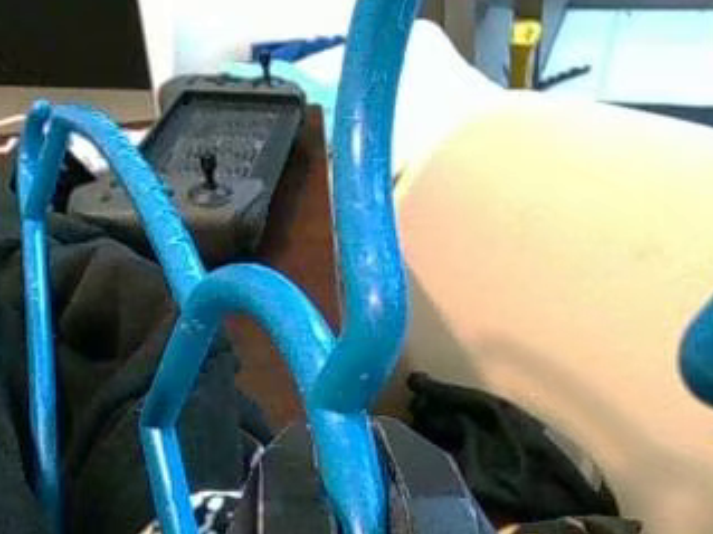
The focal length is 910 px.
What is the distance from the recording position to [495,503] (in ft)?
1.92

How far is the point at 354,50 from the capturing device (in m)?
0.09

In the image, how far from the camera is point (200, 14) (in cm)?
116.7

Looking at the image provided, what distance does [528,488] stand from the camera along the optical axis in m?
0.58

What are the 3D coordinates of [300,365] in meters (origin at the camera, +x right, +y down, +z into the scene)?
(-0.006, 0.010, 0.092)

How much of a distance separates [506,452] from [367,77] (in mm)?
525

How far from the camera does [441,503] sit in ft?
0.27

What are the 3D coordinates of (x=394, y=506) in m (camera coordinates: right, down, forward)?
(0.003, 0.022, 0.081)

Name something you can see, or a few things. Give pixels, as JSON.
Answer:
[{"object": "blue hanger", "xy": [365, 280]}]

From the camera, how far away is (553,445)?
0.57m

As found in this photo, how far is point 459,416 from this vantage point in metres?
0.60

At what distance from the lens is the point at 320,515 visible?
8.0 centimetres
